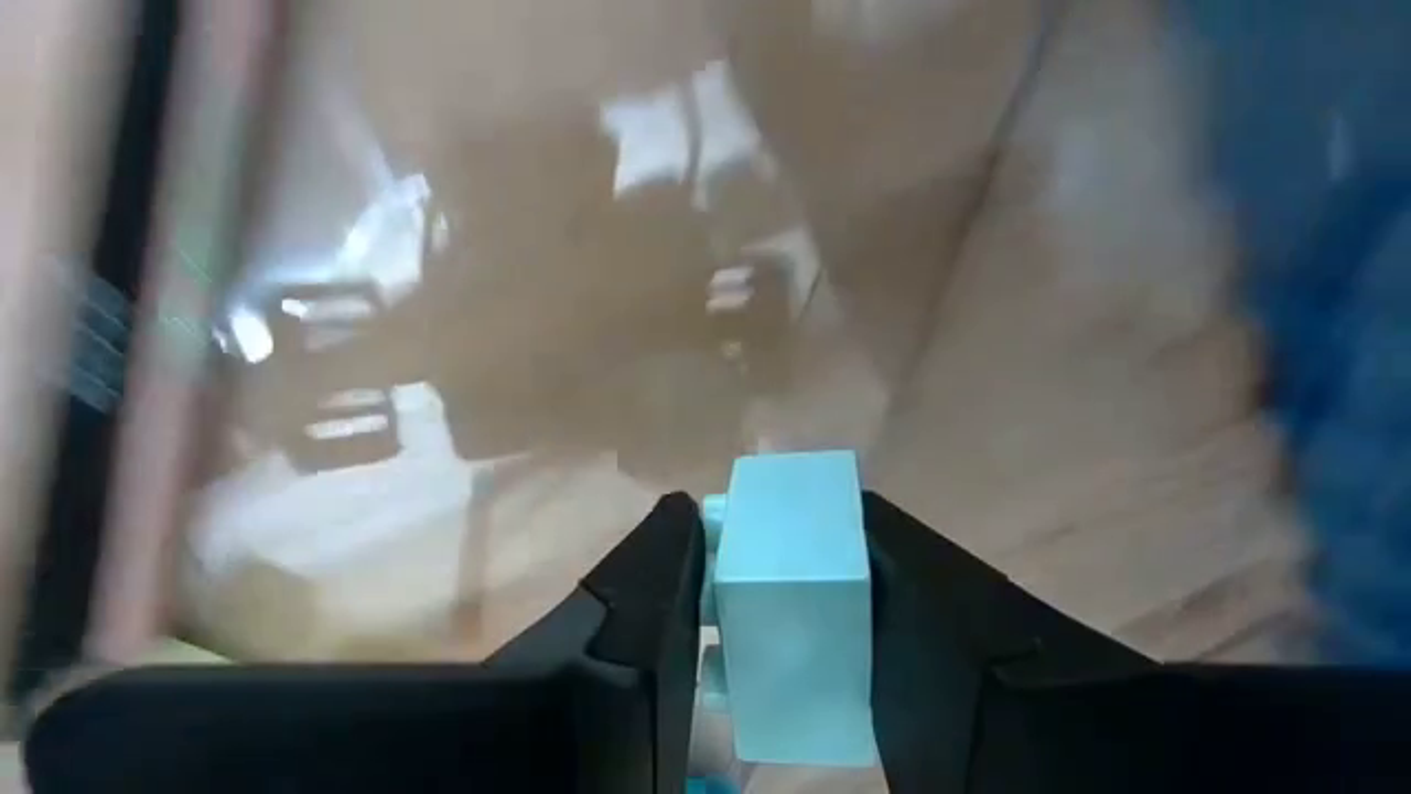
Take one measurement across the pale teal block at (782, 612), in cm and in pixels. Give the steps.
Real span ≈ 1.8 cm
Endpoints: (716, 615), (871, 608)
Span in pixels = √((871 − 716)² + (615 − 608)²) = 155 px
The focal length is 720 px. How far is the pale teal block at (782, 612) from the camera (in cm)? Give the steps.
Distance = focal length × real span ÷ span in pixels = 720 × 1.8 ÷ 155 = 8.4 cm
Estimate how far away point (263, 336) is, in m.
0.120
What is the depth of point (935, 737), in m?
0.070
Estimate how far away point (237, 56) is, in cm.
10.8
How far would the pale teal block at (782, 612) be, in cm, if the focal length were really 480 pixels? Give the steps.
Distance = focal length × real span ÷ span in pixels = 480 × 1.8 ÷ 155 = 5.6 cm
